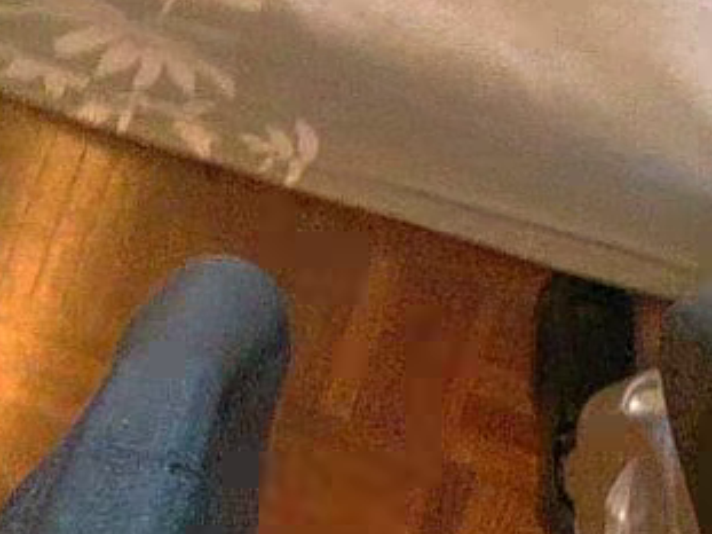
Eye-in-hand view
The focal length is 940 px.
distance the surface at (85, 503) and the surface at (708, 411)
Report lengths in millimetres.
62
Which has more distance from the camera: the surface at (655, 120) or the surface at (21, 211)?
surface at (21, 211)
Measure the surface at (243, 244) to the surface at (21, 211), straight line. Report lengths in millimetres.
168
Could you estimate how far the surface at (72, 152) is from the camera in millimetres?
695
